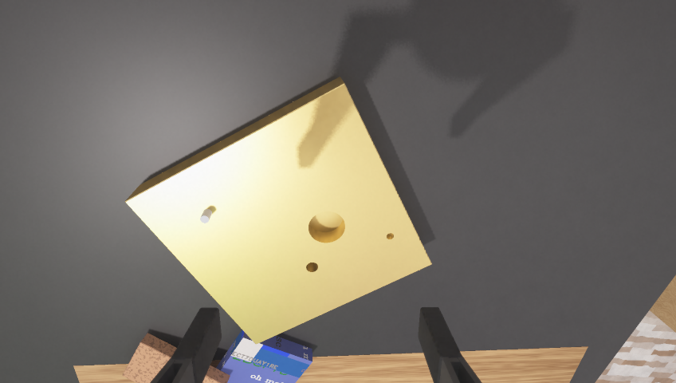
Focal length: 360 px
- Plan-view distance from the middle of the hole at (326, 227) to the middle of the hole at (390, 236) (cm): 4 centimeters
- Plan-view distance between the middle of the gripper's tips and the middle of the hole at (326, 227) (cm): 2 centimeters
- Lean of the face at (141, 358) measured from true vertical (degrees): 79 degrees
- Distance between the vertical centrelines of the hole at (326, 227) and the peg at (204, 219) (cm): 8 centimeters
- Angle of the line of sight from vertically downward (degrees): 27 degrees
